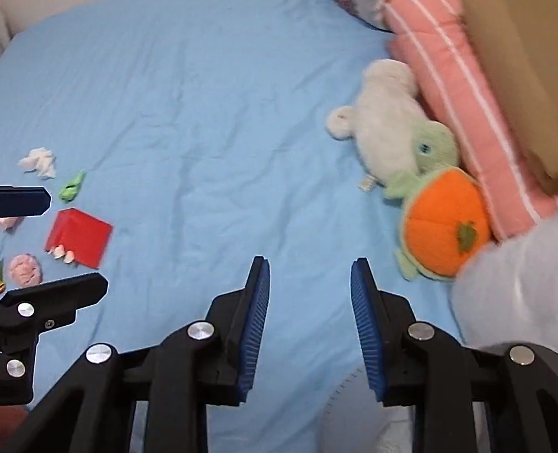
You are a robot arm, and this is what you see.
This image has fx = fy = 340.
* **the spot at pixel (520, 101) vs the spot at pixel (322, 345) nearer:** The spot at pixel (520, 101).
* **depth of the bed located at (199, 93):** 27.3 inches.
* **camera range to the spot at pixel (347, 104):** 26.3 inches.
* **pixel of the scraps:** (39, 162)
